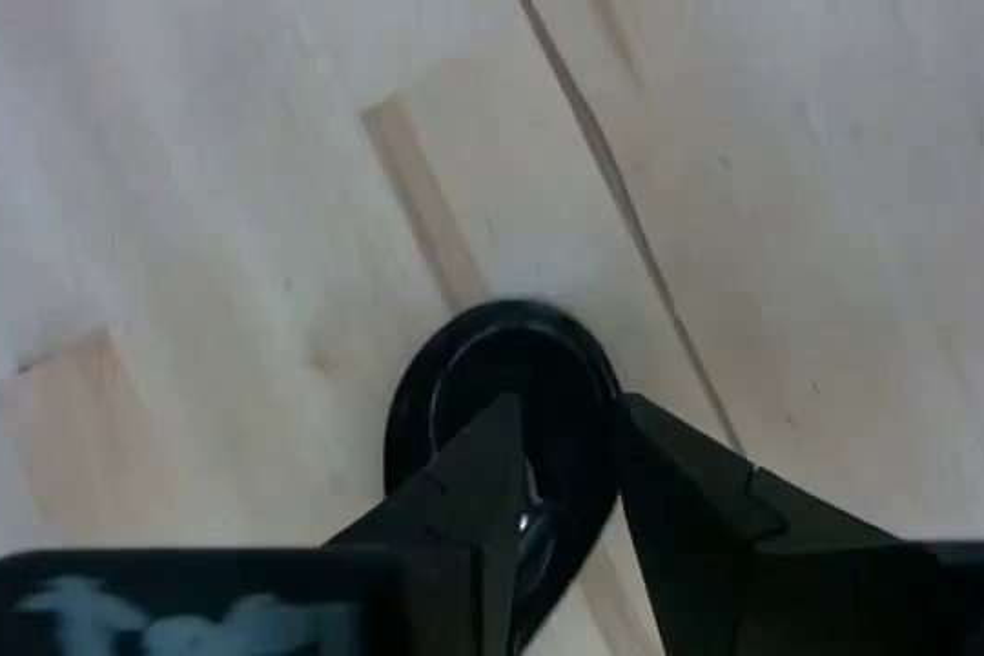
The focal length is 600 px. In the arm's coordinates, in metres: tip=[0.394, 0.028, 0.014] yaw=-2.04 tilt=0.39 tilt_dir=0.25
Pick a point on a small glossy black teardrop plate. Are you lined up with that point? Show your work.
Small glossy black teardrop plate: pixel (569, 405)
Where the gripper would land: (596, 408)
Gap right in the picture ≈ -0.006 m
Gap up in the picture ≈ 0.000 m
Picture right, in the arm's axes = (cos(yaw), sin(yaw)) = (cos(-2.04), sin(-2.04)) = (-0.452, -0.892)
Picture up, in the arm's axes = (-sin(yaw), cos(yaw)) = (0.892, -0.452)
Move = gap right × picture right + gap up × picture up = -0.006 × (-0.452, -0.892) + 0.000 × (0.892, -0.452) = (0.003, 0.005) m
Target = tip + move = (0.394, 0.028) + (0.003, 0.005) = (0.397, 0.033) m
Length of the move = √(0.003² + 0.005²) = 0.006 m
Lined up (within 0.02 m)? 0.006 < 0.02, so yes
